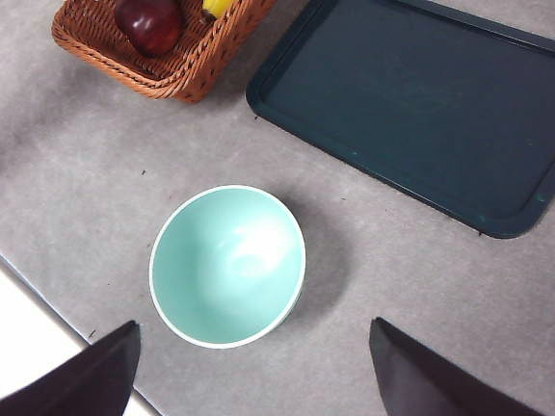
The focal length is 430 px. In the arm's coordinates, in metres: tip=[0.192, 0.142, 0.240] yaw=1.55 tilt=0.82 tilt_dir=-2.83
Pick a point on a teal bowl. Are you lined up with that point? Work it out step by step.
Teal bowl: pixel (155, 265)
Spot straight below the gripper: (352, 381)
Gap right in the picture: about -0.139 m
Gap up in the picture: about 0.085 m
Picture right, in the arm's axes = (cos(yaw), sin(yaw)) = (cos(1.55), sin(1.55)) = (0.021, 1.000)
Picture up, in the arm's axes = (-sin(yaw), cos(yaw)) = (-1.000, 0.021)
Move = gap right * picture right + gap up * picture up = -0.139 * (0.021, 1.000) + 0.085 * (-1.000, 0.021) = (-0.088, -0.137) m
New position = tip + move = (0.192, 0.142) + (-0.088, -0.137) = (0.104, 0.005) m
Length of the move = sqrt((-0.088)^2 + (-0.137)^2) = 0.163 m
Lined up (within 0.02 m)? 0.163 >= 0.02, so no
